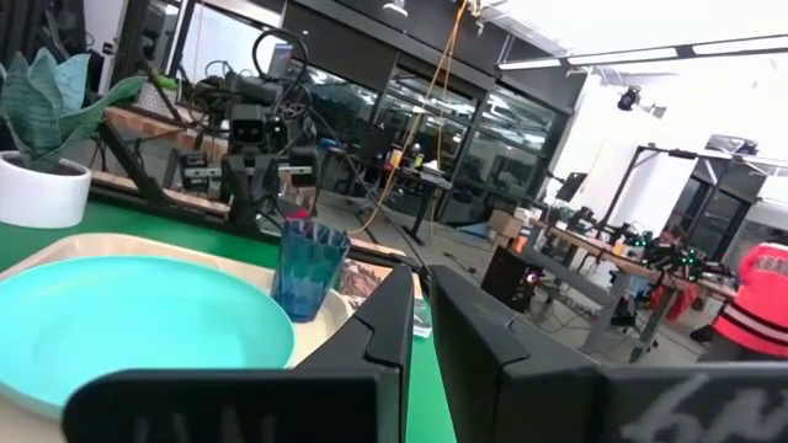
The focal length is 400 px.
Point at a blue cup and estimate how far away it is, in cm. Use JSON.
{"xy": [313, 245], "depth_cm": 47.5}
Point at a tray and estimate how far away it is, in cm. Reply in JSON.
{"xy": [107, 245], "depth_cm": 48.6}
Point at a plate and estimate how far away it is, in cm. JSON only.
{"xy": [105, 314], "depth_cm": 37.8}
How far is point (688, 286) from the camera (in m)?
2.963
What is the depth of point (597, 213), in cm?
394.4
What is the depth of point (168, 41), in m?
3.152
